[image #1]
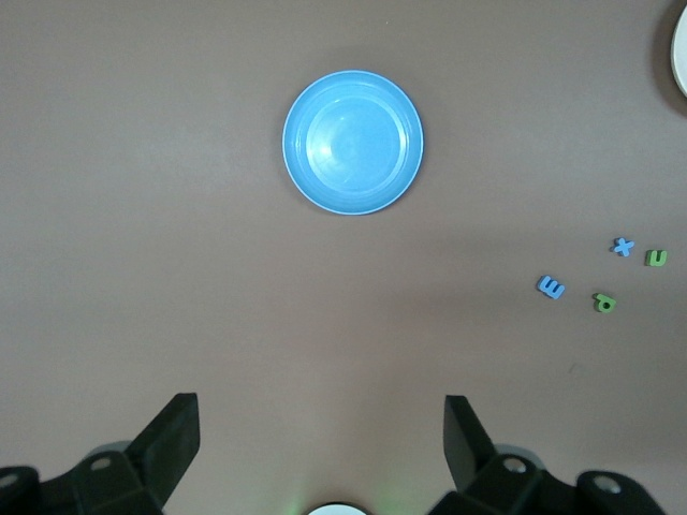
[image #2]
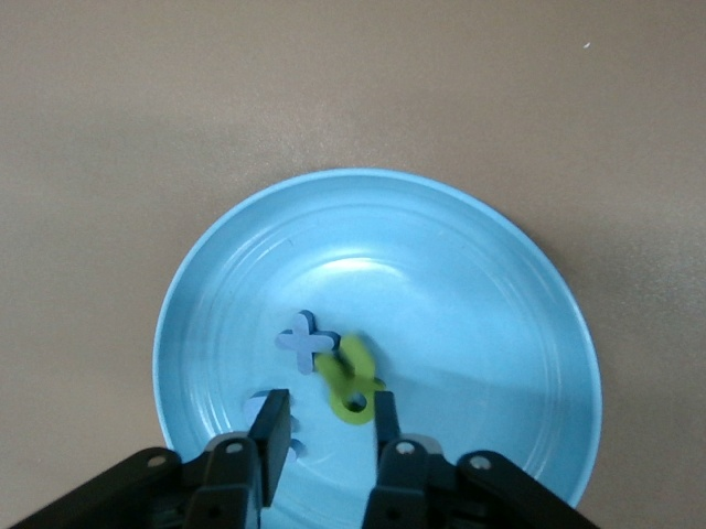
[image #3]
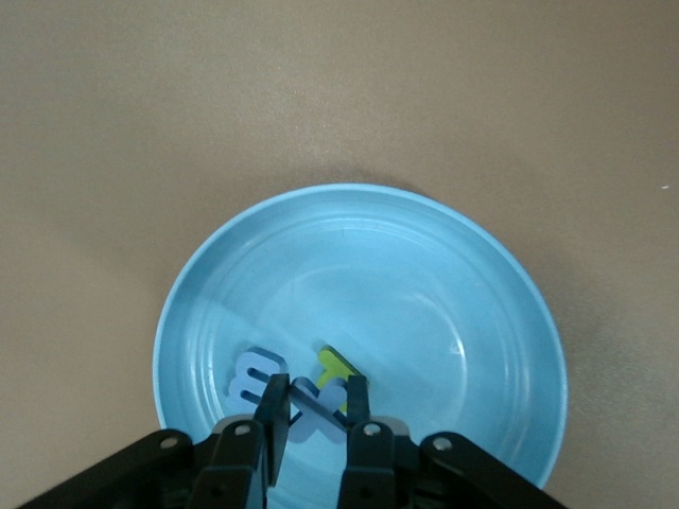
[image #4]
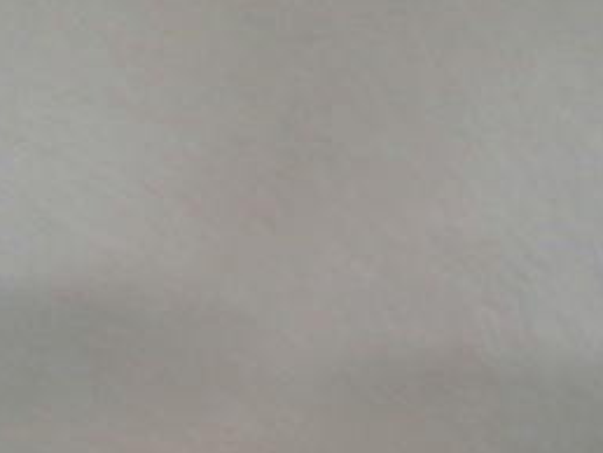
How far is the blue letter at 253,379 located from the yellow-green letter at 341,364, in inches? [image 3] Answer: 1.9 inches
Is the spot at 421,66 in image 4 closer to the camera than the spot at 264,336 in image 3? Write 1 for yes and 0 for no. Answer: 1
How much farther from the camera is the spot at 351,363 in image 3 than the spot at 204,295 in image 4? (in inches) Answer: 1.2 inches
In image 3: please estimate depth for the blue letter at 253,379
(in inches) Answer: 8.6 inches
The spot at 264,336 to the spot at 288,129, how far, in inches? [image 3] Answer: 4.3 inches
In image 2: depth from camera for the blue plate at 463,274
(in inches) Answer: 7.5 inches
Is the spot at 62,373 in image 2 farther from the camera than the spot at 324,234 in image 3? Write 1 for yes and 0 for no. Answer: 1
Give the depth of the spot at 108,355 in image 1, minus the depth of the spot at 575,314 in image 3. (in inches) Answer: 18.5 inches
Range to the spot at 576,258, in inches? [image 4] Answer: 7.3 inches
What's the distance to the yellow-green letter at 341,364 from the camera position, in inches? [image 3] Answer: 8.3 inches
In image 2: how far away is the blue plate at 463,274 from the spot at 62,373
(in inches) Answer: 9.3 inches
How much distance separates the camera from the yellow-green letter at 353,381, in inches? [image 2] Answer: 7.9 inches
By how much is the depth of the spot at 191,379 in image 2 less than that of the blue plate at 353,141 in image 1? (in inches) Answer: 15.5 inches
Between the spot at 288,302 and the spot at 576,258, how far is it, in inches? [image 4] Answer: 2.3 inches
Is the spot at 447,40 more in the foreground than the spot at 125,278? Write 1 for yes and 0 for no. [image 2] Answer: 1
